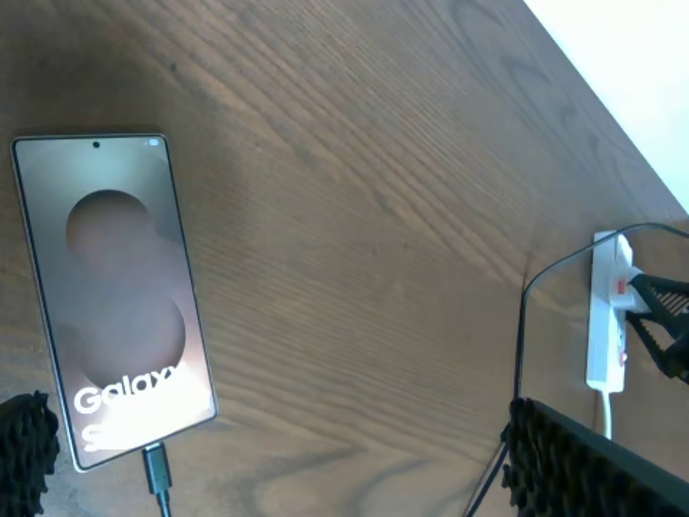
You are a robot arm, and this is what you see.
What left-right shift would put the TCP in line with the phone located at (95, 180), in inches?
3.8 inches to the left.
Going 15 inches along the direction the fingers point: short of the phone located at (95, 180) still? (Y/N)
N.
